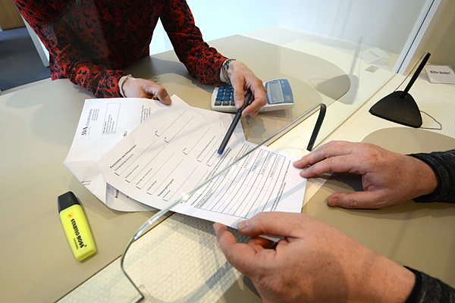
- depth to the blue pen: 17.0 in.
- the yellow highlighter depth value: 12.6 in.
- Euclidean the blue pen at 235,122–the white paper form at 199,160: 4.2 in.
- the white paper form at 199,160 depth (from camera): 14.1 in.
- measured depth of the calculator: 19.8 in.
- Euclidean the yellow highlighter at 76,226–the calculator at 272,96: 15.1 in.
